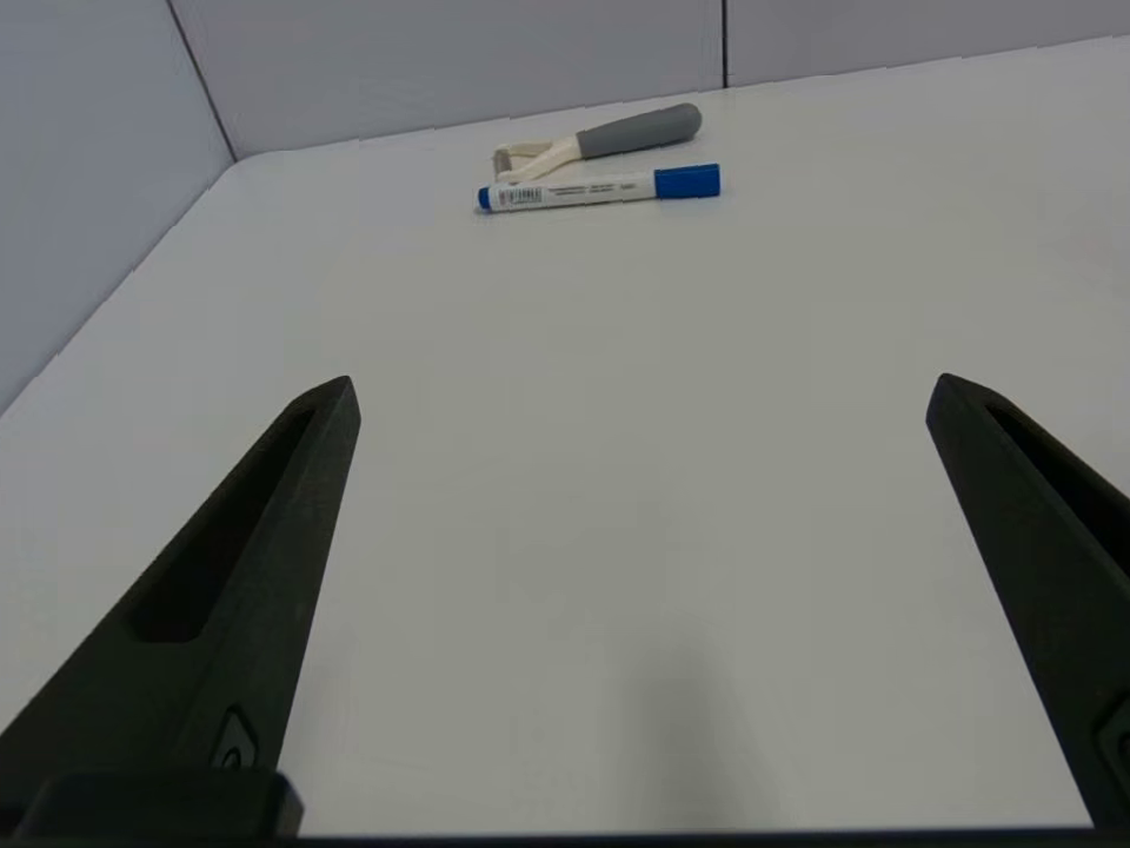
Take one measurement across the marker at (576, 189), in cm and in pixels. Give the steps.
True size ≈ 14.6 cm
Endpoints: (478, 197), (719, 179)
Size in the image = √((719 - 478)² + (197 - 179)²) = 242 px
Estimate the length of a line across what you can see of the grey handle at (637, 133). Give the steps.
True size ≈ 8.5 cm
Endpoints: (579, 148), (701, 117)
Size in the image = √((701 - 579)² + (148 - 117)²) = 126 px
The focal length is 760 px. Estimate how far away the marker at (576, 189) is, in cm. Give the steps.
Distance = focal length × true size / size in the image = 760 × 14.6 / 242 = 45.9 cm
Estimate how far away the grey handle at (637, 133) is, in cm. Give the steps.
Distance = focal length × true size / size in the image = 760 × 8.5 / 126 = 51.3 cm
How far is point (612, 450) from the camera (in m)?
0.290
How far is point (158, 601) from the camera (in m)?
0.080
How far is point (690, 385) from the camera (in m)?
0.314
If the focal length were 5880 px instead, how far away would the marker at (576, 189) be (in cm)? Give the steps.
Distance = focal length × true size / size in the image = 5880 × 14.6 / 242 = 354.7 cm
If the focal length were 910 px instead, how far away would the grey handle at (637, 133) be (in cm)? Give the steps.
Distance = focal length × true size / size in the image = 910 × 8.5 / 126 = 61.4 cm
